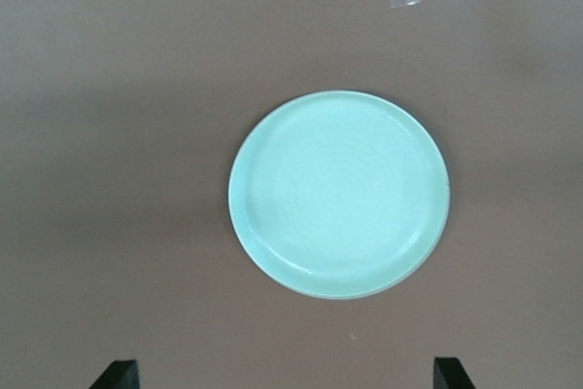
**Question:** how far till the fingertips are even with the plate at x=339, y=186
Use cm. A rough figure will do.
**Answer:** about 27 centimeters

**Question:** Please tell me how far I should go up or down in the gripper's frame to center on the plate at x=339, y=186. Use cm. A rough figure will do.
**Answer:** up by 3 centimeters

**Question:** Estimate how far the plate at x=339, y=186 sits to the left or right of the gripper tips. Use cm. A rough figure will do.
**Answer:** right by 3 centimeters

